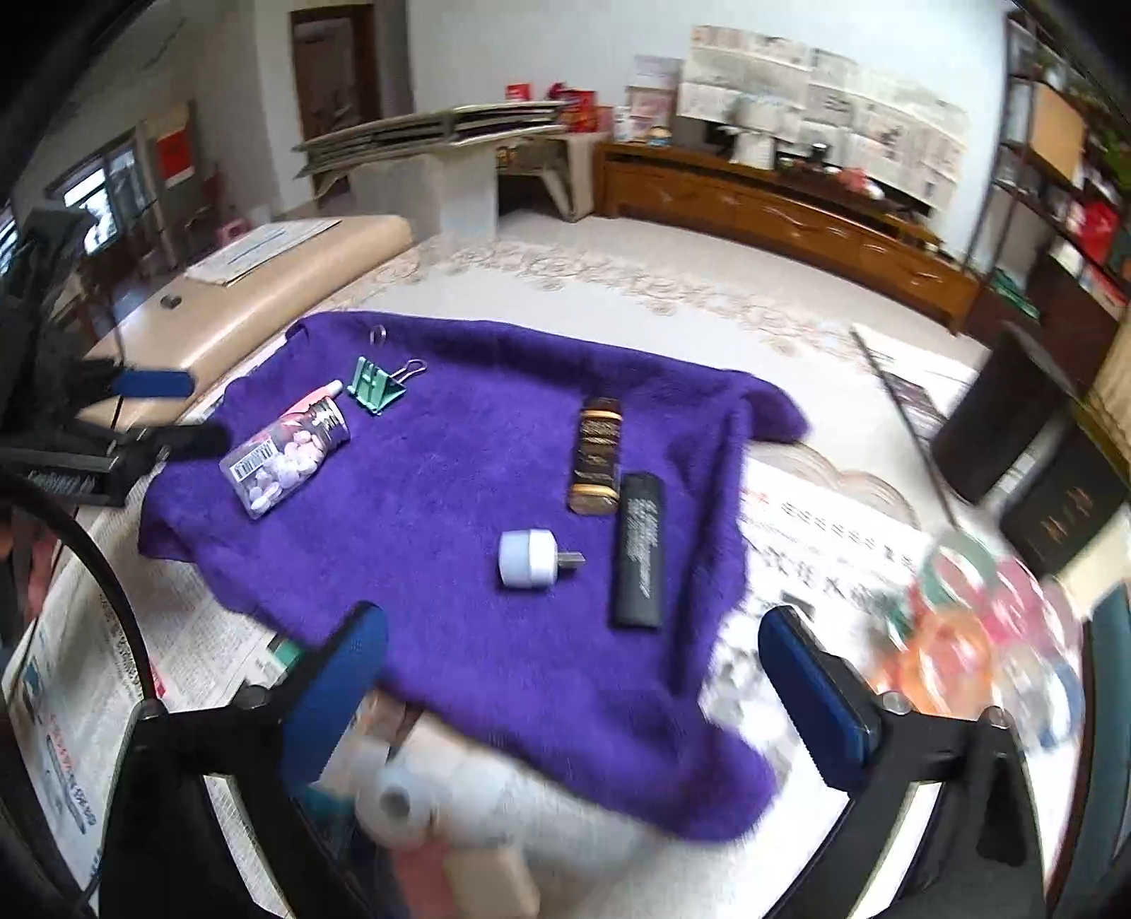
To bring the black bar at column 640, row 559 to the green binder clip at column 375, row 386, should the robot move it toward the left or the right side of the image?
Left
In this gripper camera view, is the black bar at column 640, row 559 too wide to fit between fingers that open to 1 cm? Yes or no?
Yes
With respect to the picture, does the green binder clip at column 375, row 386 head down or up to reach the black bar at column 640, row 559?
Down
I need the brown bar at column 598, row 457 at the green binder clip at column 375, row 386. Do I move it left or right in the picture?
Left
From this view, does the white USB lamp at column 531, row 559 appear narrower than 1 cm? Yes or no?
No
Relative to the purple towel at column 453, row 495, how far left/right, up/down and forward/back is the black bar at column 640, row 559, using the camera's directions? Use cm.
Right by 9.1 cm; down by 2.6 cm; back by 3.4 cm
